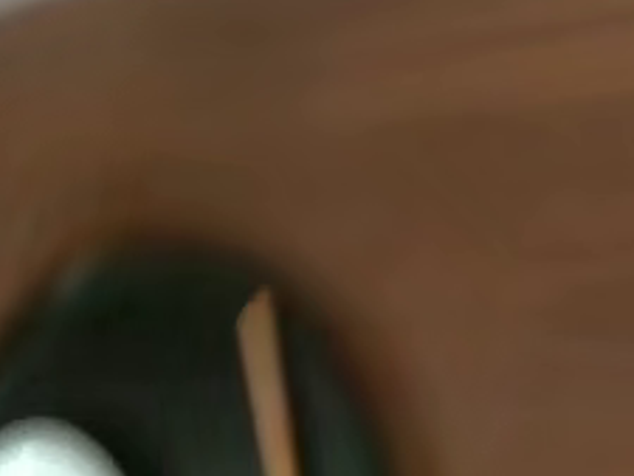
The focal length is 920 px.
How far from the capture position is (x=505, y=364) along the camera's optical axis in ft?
1.54

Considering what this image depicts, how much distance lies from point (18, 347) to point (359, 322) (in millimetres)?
270

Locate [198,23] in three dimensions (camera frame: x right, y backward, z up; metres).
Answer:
(-0.079, -0.625, 0.143)

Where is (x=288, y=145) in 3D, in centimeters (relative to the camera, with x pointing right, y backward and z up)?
(-1.7, -56.7, 5.6)

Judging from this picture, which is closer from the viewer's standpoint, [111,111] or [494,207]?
[494,207]

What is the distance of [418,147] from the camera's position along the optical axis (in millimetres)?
521

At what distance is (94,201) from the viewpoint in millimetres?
643

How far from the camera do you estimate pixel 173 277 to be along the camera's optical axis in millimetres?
585

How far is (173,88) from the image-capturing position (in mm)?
625

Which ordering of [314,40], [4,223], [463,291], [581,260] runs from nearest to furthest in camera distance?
[581,260]
[463,291]
[314,40]
[4,223]

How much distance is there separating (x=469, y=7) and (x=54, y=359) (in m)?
0.36

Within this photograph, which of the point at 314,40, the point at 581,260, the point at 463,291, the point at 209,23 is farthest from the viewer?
the point at 209,23

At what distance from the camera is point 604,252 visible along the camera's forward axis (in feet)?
1.49

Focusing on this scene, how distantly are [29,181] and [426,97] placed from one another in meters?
0.32

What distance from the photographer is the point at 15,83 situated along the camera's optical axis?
2.333 ft

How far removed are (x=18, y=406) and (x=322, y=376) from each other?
0.25m

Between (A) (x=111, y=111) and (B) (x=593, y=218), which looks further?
(A) (x=111, y=111)

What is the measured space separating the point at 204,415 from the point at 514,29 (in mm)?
288

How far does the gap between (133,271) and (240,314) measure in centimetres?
9.5

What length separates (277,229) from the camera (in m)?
0.56

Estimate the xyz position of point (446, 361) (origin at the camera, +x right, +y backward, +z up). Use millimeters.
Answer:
(70, -486, -67)

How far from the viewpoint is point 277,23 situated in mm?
590

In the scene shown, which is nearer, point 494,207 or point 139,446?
point 494,207
